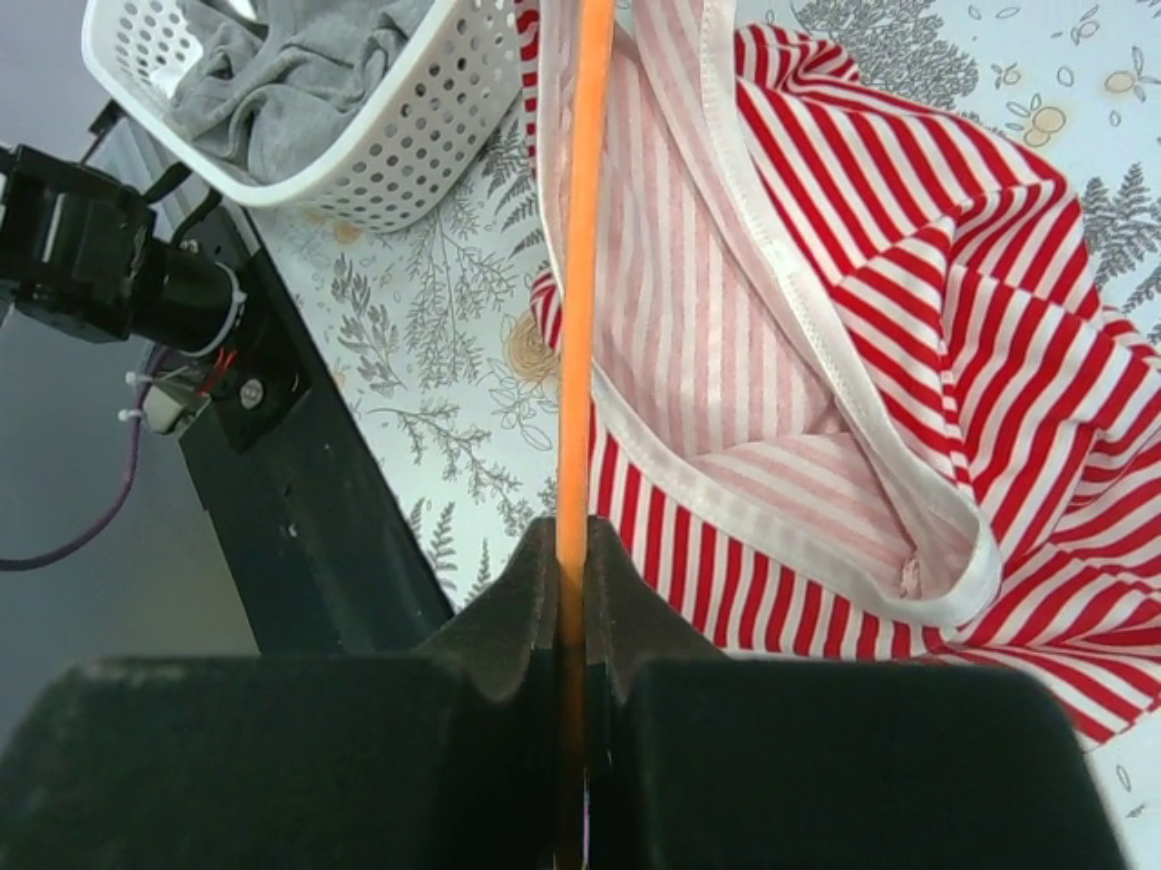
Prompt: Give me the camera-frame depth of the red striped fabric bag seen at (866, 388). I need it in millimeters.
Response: 209 millimetres.

